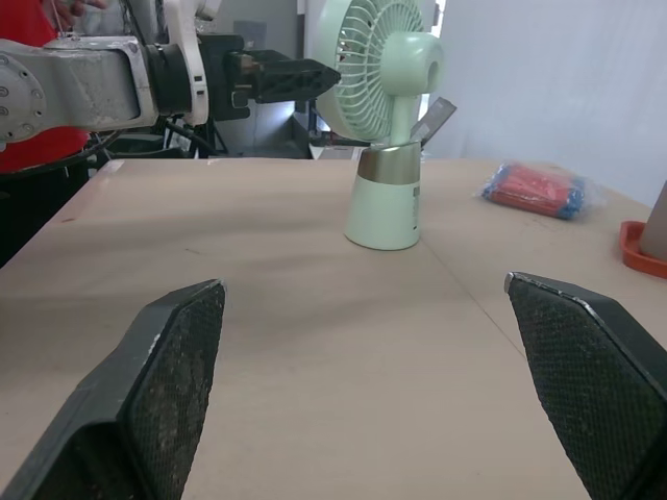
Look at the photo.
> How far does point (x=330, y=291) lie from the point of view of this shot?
0.349 m
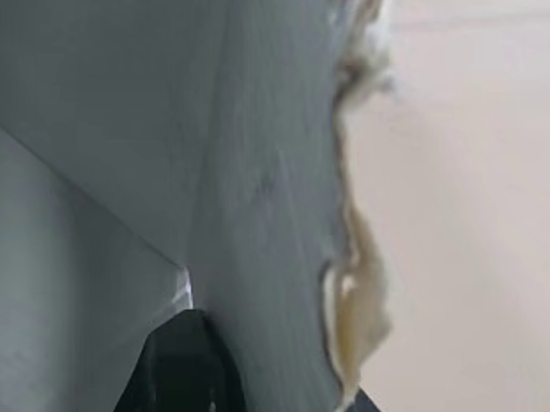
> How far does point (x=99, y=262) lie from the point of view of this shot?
0.123 m
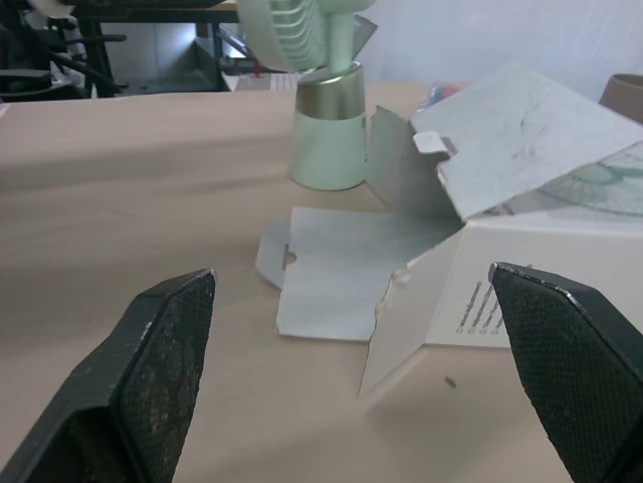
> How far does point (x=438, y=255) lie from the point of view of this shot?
0.178 m
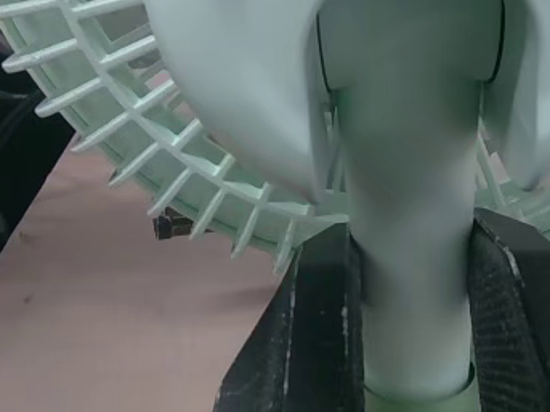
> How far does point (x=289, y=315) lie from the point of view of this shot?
0.070 m
